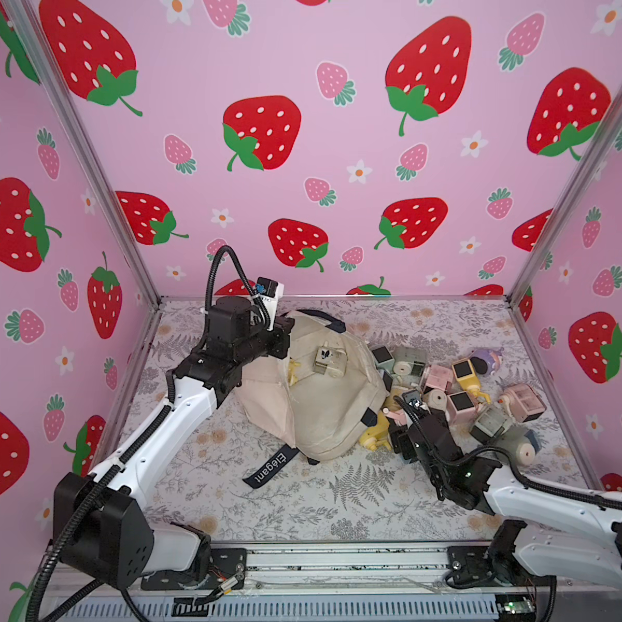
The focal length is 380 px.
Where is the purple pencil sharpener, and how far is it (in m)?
(486, 361), 1.000 m
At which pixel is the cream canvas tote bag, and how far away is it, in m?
(315, 392), 1.036 m
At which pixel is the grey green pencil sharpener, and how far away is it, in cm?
(410, 364), 100.6 cm
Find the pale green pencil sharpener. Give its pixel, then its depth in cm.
(494, 418), 90.7 cm
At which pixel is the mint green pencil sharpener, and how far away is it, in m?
(383, 358), 0.995 m
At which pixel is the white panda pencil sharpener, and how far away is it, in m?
(329, 361), 1.013 m
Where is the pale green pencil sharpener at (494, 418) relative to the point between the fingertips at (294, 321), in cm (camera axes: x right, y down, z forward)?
47.2, 22.9, 11.3
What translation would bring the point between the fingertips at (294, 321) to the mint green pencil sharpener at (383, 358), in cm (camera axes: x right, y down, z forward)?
22.4, 9.0, 20.1
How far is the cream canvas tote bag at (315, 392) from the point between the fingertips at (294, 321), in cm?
30.8
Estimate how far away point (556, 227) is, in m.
1.036
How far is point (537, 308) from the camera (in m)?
1.169
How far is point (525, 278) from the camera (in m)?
1.191
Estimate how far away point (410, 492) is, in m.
0.854
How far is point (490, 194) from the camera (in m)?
1.007
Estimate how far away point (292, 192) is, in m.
0.996
